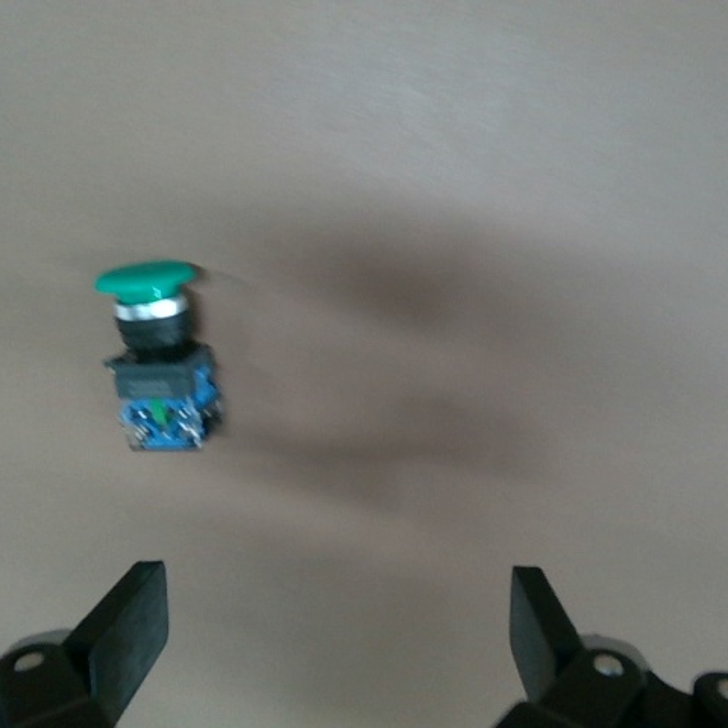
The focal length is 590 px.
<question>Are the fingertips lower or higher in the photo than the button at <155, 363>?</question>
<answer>lower</answer>
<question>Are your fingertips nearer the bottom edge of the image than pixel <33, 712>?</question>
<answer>no</answer>
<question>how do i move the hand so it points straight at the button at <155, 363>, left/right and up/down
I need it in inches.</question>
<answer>3.3in to the left, 2.0in up</answer>
